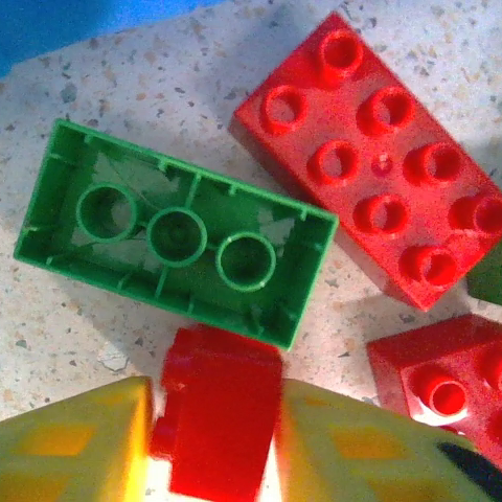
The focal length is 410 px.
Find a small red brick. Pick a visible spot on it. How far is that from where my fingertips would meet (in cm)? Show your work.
Where the fingertips would meet: at (211, 399), depth ≈ 9.3 cm
Small red brick: at (217, 413), depth ≈ 8.0 cm
Forward = object depth - fingertip depth = 8.0 - 9.3 = -1.3 cm
Right of the fingertips ≈ 0.1 cm
Down from the fingertips ≈ -0.2 cm
Distance = √(forward² + right² + down²) = √((-1.3)² + 0.1² + (-0.2)²) = 1.3 cm
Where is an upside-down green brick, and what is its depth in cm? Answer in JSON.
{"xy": [175, 235], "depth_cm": 10.2}
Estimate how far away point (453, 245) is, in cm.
9.1
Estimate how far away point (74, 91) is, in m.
0.106
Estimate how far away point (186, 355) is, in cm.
8.5
